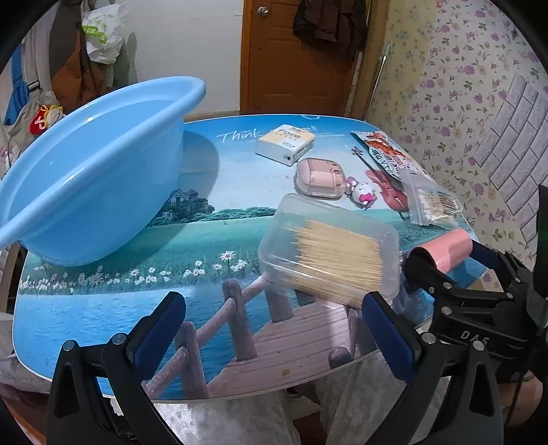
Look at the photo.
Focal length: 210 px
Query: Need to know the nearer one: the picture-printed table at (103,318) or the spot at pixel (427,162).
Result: the picture-printed table at (103,318)
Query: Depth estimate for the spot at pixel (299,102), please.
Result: roughly 143.0 cm
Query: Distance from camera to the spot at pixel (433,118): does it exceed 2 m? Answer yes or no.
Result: no
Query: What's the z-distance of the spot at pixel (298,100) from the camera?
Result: roughly 140.6 cm
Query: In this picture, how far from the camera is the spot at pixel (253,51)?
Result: roughly 102.6 cm
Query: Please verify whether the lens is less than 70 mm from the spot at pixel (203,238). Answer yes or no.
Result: no
